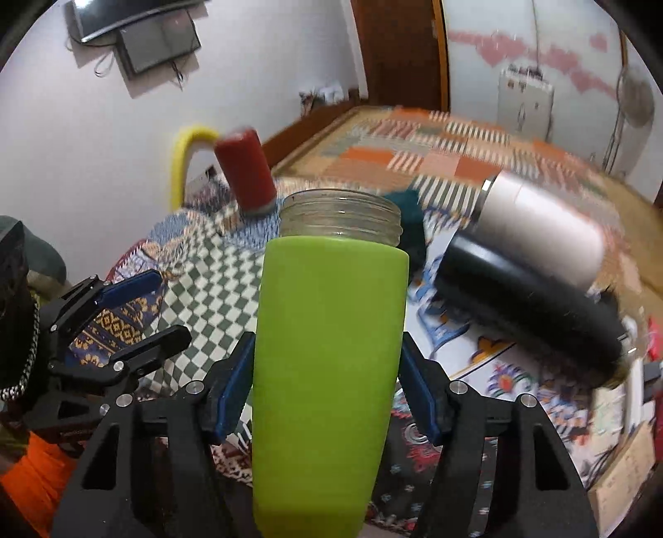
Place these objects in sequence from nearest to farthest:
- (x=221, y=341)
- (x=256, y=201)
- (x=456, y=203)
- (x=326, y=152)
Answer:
(x=221, y=341) → (x=256, y=201) → (x=456, y=203) → (x=326, y=152)

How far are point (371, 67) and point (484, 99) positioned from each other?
4.199ft

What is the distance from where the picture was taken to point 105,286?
0.454ft

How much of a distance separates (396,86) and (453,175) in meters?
2.147

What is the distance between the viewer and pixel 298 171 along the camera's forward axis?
79.5 cm

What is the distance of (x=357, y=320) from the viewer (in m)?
0.084

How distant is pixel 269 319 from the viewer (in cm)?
9.1

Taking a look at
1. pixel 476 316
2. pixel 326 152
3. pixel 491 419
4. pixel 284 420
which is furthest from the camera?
pixel 326 152

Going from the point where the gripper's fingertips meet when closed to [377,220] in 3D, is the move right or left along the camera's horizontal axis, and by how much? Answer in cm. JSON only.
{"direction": "right", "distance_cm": 1.9}

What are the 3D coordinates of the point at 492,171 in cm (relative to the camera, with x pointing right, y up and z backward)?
(52.1, 31.7, -62.0)

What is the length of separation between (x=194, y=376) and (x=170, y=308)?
0.090 m

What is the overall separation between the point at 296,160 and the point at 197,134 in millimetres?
641

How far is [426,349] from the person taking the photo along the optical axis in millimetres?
186

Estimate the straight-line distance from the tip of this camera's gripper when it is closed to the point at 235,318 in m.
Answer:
0.145

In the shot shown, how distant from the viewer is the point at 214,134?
1119mm

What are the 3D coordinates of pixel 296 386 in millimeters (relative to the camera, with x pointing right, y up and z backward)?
(-10, -39, -82)

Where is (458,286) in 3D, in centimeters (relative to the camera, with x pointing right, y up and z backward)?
(10.0, -0.9, -17.2)

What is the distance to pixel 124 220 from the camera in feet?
2.924

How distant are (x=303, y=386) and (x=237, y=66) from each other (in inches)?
64.90

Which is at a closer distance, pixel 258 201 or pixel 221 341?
pixel 221 341

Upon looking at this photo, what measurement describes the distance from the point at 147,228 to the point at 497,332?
4.368 feet

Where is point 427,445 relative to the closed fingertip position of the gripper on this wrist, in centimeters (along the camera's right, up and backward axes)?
(7.0, -8.2, -0.8)

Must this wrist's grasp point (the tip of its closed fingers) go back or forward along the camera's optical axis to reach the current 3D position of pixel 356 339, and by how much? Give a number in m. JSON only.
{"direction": "back", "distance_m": 0.045}

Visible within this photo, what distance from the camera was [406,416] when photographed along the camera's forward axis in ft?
0.506

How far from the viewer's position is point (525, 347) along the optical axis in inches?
6.26

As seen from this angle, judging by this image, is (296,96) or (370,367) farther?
(296,96)

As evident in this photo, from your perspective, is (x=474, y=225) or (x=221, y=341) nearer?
(x=474, y=225)
